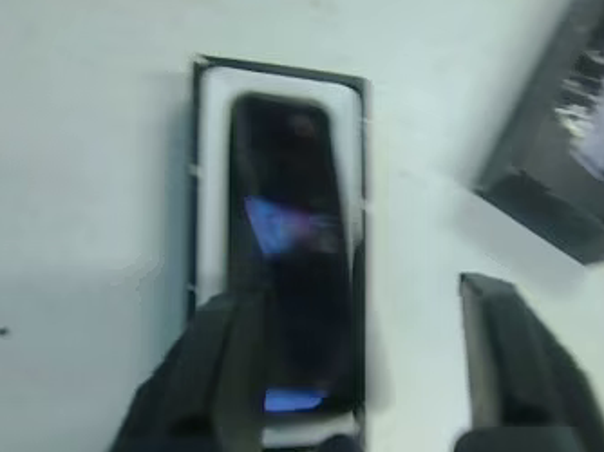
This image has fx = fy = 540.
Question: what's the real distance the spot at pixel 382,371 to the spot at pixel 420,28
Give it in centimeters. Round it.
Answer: Best guess: 12 centimeters.

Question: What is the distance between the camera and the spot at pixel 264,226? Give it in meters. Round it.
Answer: Around 0.15 meters.

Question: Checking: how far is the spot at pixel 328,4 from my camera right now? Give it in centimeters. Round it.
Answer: Its depth is about 19 centimeters.

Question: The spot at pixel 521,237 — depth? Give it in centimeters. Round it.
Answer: The depth is 19 centimeters.

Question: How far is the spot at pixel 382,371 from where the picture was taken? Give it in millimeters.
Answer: Looks like 167 millimeters.

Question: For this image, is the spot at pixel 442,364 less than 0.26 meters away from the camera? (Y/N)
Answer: Y

